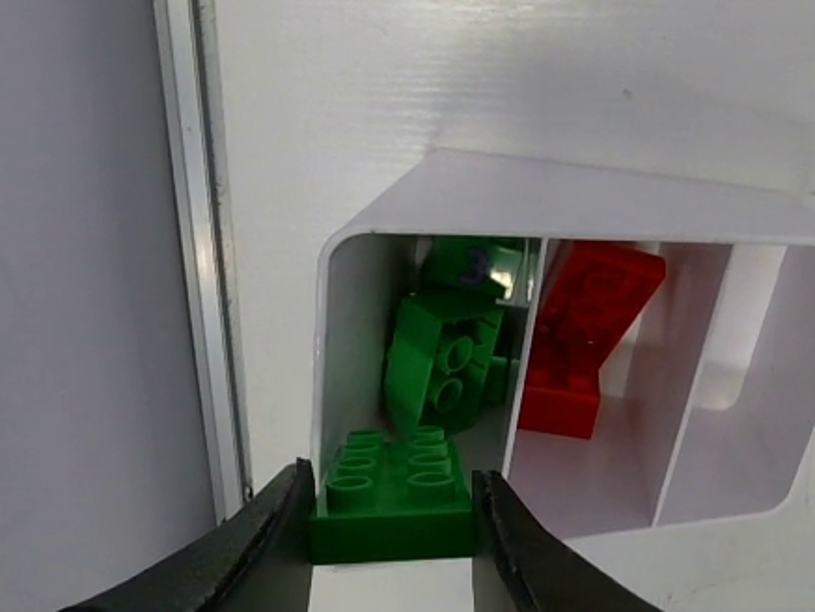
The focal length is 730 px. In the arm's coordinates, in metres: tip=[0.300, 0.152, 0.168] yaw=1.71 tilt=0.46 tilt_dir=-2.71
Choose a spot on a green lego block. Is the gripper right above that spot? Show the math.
Green lego block: pixel (396, 487)
Going straight down, the gripper lands at: (395, 481)
Error right in the image ≈ 0.000 m
Error up in the image ≈ -0.002 m
Image right, in the arm's axes = (cos(yaw), sin(yaw)) = (cos(1.71), sin(1.71)) = (-0.139, 0.990)
Image up, in the arm's axes = (-sin(yaw), cos(yaw)) = (-0.990, -0.139)
Move = error right × image right + error up × image up = 0.000 × (-0.139, 0.990) + (-0.002) × (-0.990, -0.139) = (0.002, 0.000) m
Goal = tip + move = (0.300, 0.152) + (0.002, 0.000) = (0.302, 0.152) m
Distance to move = √(0.002² + 0.000²) = 0.002 m
Lined up (within 0.02 m)? 0.002 < 0.02, so yes
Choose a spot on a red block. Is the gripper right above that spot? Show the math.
Red block: pixel (586, 325)
Going straight down, the gripper lands at: (395, 481)
Error right in the image ≈ 0.045 m
Error up in the image ≈ -0.010 m (as if seen from straight overhead; perspective puts the point's pixel above the landing spot)
Image right, in the arm's axes = (cos(yaw), sin(yaw)) = (cos(1.71), sin(1.71)) = (-0.139, 0.990)
Image up, in the arm's axes = (-sin(yaw), cos(yaw)) = (-0.990, -0.139)
Move = error right × image right + error up × image up = 0.045 × (-0.139, 0.990) + (-0.010) × (-0.990, -0.139) = (0.004, 0.046) m
Goal = tip + move = (0.300, 0.152) + (0.004, 0.046) = (0.304, 0.198) m
Distance to move = √(0.004² + 0.046²) = 0.046 m
Lined up (within 0.02 m)? 0.046 ≥ 0.02, so no
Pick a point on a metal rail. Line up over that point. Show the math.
Metal rail: pixel (204, 222)
Going straight down, the gripper lands at: (395, 481)
Error right in the image ≈ -0.117 m
Error up in the image ≈ 0.013 m
Image right, in the arm's axes = (cos(yaw), sin(yaw)) = (cos(1.71), sin(1.71)) = (-0.139, 0.990)
Image up, in the arm's axes = (-sin(yaw), cos(yaw)) = (-0.990, -0.139)
Move = error right × image right + error up × image up = -0.117 × (-0.139, 0.990) + 0.013 × (-0.990, -0.139) = (0.003, -0.118) m
Goal = tip + move = (0.300, 0.152) + (0.003, -0.118) = (0.303, 0.034) m
Distance to move = √(0.003² + (-0.118)²) = 0.118 m
Lined up before moving (within 0.02 m)? 0.118 ≥ 0.02, so no
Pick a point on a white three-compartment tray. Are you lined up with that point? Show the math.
White three-compartment tray: pixel (635, 215)
Going straight down, the gripper lands at: (395, 481)
Error right in the image ≈ 0.050 m
Error up in the image ≈ 0.040 m
Image right, in the arm's axes = (cos(yaw), sin(yaw)) = (cos(1.71), sin(1.71)) = (-0.139, 0.990)
Image up, in the arm's axes = (-sin(yaw), cos(yaw)) = (-0.990, -0.139)
Move = error right × image right + error up × image up = 0.050 × (-0.139, 0.990) + 0.040 × (-0.990, -0.139) = (-0.047, 0.044) m
Goal = tip + move = (0.300, 0.152) + (-0.047, 0.044) = (0.253, 0.196) m
Distance to move = √((-0.047)² + 0.044²) = 0.064 m
Lined up (within 0.02 m)? 0.064 ≥ 0.02, so no
